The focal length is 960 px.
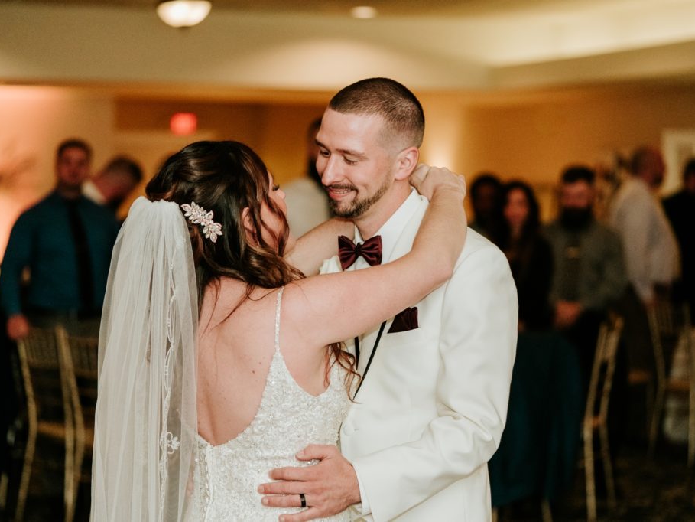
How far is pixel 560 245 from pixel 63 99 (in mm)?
6958

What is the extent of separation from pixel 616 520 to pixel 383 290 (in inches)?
139

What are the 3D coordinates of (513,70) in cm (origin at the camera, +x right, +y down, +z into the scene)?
(141, -162, 809)

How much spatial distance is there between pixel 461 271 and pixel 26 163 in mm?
9358

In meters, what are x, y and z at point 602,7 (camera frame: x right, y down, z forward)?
(2.01, -2.00, 7.55)

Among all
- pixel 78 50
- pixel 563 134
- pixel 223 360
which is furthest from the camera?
pixel 563 134

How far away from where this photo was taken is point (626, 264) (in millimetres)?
6777

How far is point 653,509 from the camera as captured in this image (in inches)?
203

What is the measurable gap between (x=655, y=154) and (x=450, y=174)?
225 inches

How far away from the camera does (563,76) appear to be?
7780 mm

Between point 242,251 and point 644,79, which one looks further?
point 644,79

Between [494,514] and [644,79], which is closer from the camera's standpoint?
[494,514]

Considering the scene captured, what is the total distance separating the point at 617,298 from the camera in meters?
5.77

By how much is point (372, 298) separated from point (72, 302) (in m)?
3.76

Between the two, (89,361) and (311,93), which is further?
(311,93)

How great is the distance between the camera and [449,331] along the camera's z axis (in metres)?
2.10

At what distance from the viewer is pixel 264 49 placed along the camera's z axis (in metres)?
7.53

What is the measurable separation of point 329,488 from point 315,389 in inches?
8.4

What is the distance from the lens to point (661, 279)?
23.4 feet

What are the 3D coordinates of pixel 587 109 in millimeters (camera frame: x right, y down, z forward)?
(2274, -1437, 9043)

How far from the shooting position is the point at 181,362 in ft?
6.88

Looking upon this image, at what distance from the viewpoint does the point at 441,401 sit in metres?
2.09

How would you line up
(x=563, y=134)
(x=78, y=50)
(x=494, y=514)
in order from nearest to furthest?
(x=494, y=514) < (x=78, y=50) < (x=563, y=134)
